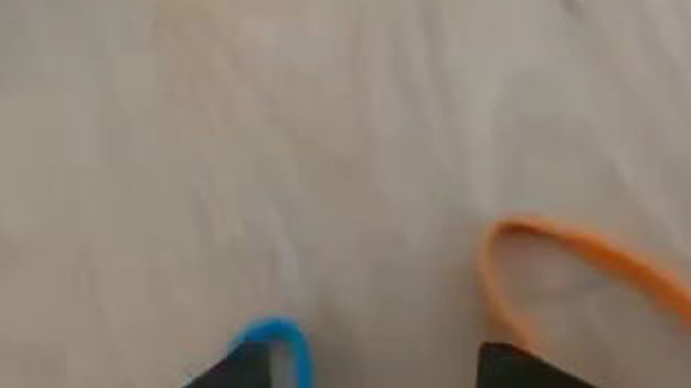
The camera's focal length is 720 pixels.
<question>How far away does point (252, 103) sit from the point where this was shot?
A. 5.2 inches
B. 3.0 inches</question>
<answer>A</answer>
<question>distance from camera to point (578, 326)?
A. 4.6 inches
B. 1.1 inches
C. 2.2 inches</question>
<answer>A</answer>
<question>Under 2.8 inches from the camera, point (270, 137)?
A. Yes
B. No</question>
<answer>B</answer>
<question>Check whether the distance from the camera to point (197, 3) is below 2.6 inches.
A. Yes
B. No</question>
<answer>B</answer>
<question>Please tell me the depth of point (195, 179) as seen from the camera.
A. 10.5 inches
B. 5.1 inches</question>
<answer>B</answer>
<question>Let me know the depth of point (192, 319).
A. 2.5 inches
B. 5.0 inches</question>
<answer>B</answer>
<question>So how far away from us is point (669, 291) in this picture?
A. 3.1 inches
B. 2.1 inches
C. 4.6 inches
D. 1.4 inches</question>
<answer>C</answer>
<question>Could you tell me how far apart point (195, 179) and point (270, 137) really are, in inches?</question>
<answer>0.6 inches.</answer>
